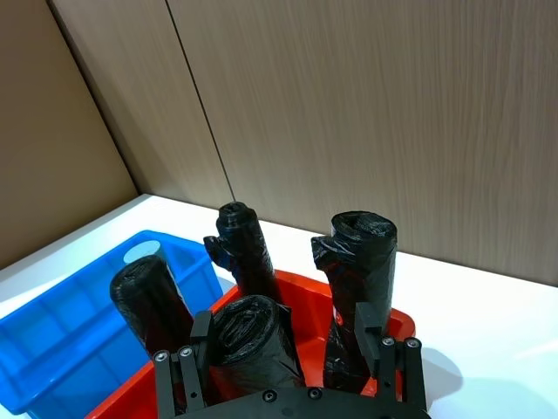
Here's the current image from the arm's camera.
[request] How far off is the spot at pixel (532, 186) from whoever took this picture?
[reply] approximately 31.0 cm
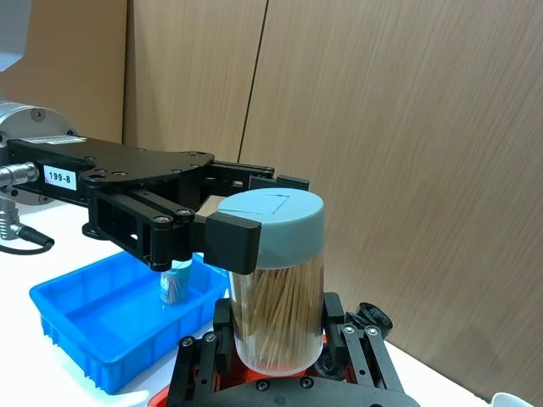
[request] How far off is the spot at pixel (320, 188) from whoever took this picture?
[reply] approximately 61.6 cm
